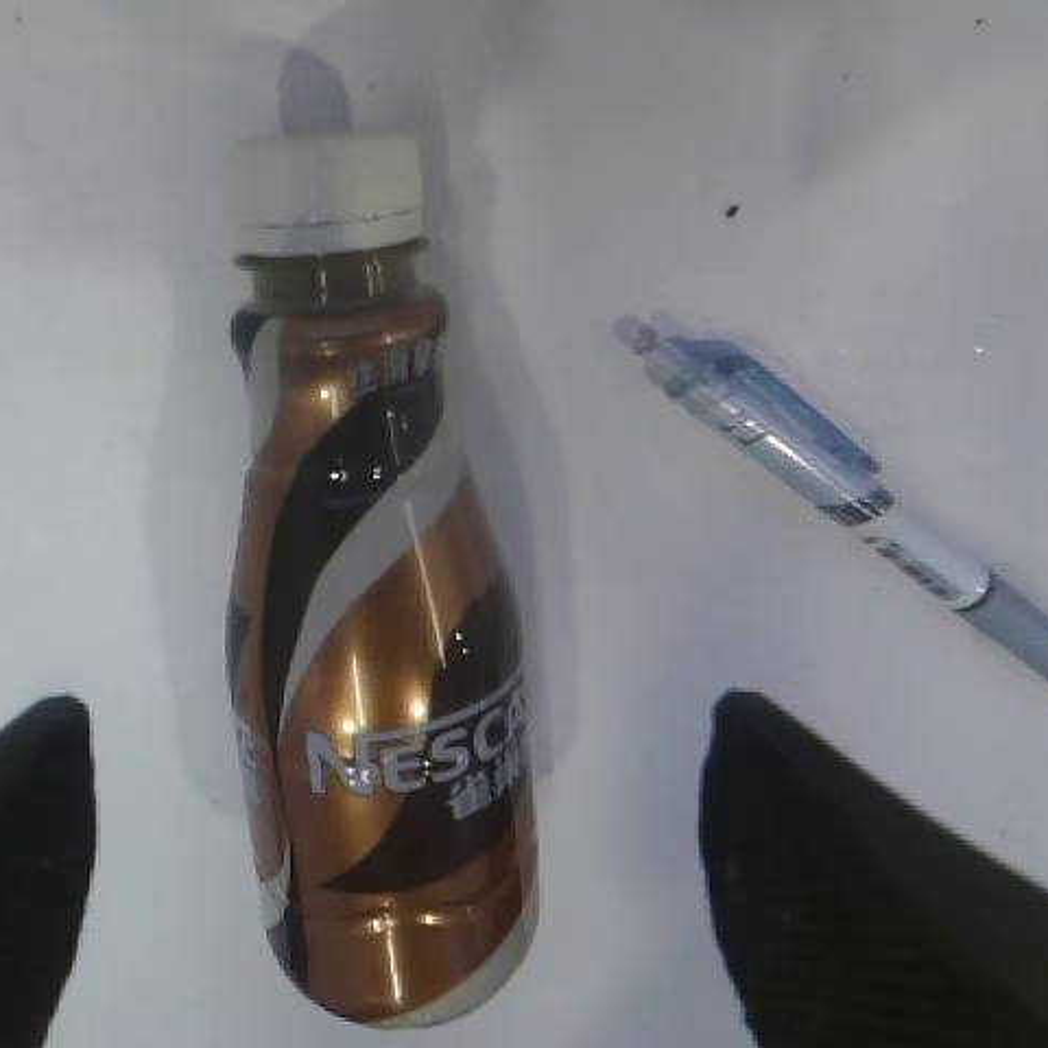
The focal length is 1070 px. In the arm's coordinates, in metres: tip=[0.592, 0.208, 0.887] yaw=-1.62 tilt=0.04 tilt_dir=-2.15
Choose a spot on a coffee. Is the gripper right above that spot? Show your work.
Coffee: at (374, 697)
Spot straight below the gripper: (384, 538)
Offset right in the picture ~ -0.002 m
Offset up in the picture ~ -0.027 m
Picture right, in the arm's axes = (cos(yaw), sin(yaw)) = (cos(-1.62), sin(-1.62)) = (-0.049, -0.999)
Picture up, in the arm's axes = (-sin(yaw), cos(yaw)) = (0.999, -0.049)
Move = offset right * picture right + offset up * picture up = -0.002 * (-0.049, -0.999) + (-0.027) * (0.999, -0.049) = (-0.027, 0.003) m
Target = tip + move = (0.592, 0.208) + (-0.027, 0.003) = (0.565, 0.211) m
Length of the move = sqrt((-0.027)**2 + 0.003**2) = 0.027 m
Lined up (within 0.02 m)? 0.027 >= 0.02, so no
